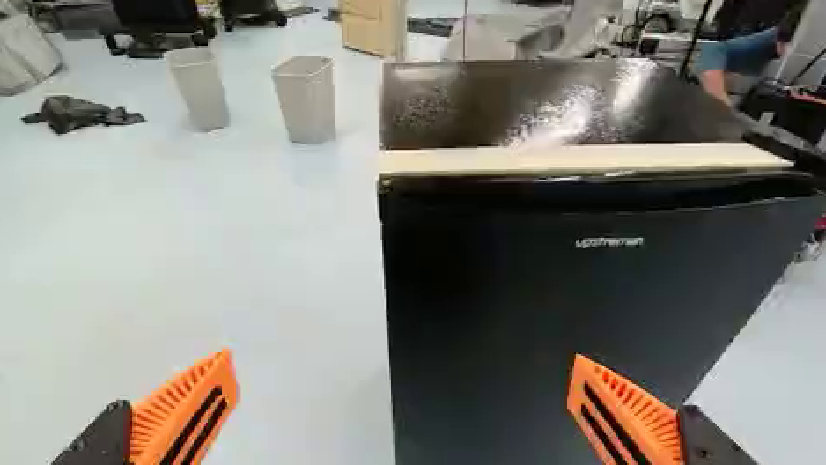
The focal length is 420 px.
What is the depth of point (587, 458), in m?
0.768
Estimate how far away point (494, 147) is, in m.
0.459
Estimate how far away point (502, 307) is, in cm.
49.8
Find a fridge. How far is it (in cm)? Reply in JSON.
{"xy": [506, 106], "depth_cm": 55.0}
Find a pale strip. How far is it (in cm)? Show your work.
Location: (583, 159)
Edge pixels: (379, 165), (775, 156)
Apparent span = √((775 - 379)² + (165 - 156)²) = 396 px
Physical span ≈ 42.2 cm
Distance = focal length · physical span / apparent span = 420 · 42.2 / 396 = 44.8 cm
